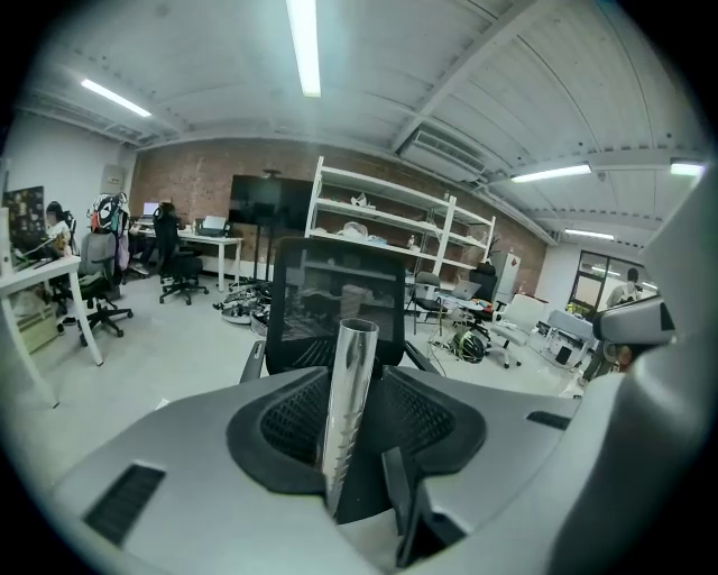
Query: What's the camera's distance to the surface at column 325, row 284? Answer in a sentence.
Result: That's 0.59 m.
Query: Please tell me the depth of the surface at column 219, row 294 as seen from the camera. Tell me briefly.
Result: Around 2.12 m.
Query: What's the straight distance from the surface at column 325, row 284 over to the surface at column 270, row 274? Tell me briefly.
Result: About 2.67 m, straight-line.
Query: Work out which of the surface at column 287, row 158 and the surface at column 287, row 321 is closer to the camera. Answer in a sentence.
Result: It looks like the surface at column 287, row 321 is nearer.
